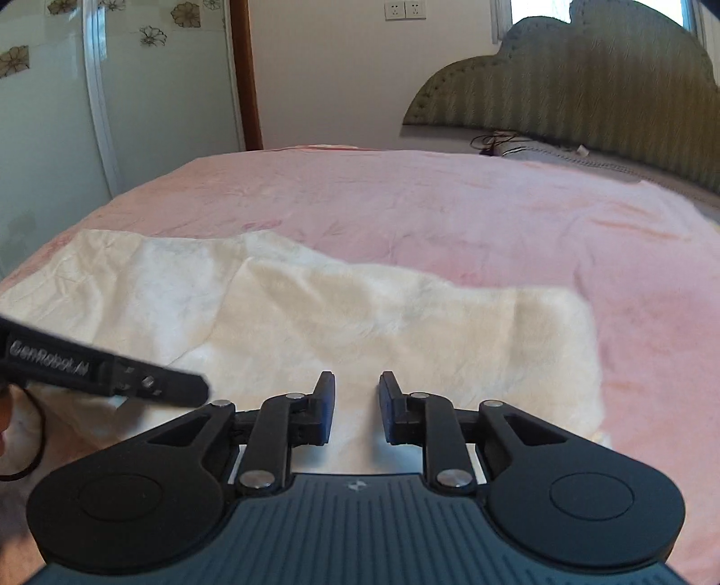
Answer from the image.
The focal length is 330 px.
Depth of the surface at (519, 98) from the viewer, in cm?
112.0 centimetres.
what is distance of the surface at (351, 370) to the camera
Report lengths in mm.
165 millimetres.
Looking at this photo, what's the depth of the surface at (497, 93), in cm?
114.1 centimetres.
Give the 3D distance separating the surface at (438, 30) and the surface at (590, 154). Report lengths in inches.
33.3 inches.
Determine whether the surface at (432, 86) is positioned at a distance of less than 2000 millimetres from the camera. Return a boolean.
True
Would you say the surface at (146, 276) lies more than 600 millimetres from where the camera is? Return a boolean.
False
